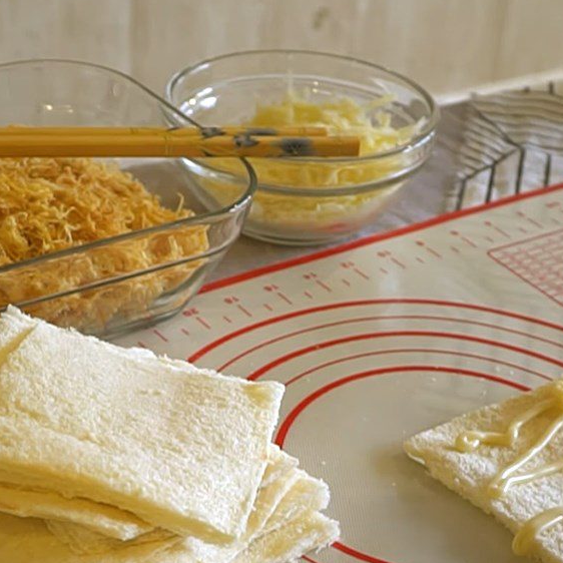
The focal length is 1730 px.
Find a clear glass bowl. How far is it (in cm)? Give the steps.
Pixel: (306, 180)
Edge pixels: (165, 90), (410, 174)
Size in the image = sqrt((410 - 165)**2 + (174 - 90)**2) = 259 px
Real size ~ 14.0 cm
Distance from the camera = focal length * real size / size in the image = 1730 * 14.0 / 259 = 93.5 cm
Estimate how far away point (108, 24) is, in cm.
95.7
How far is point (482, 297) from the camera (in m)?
0.912
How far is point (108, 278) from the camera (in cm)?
79.1
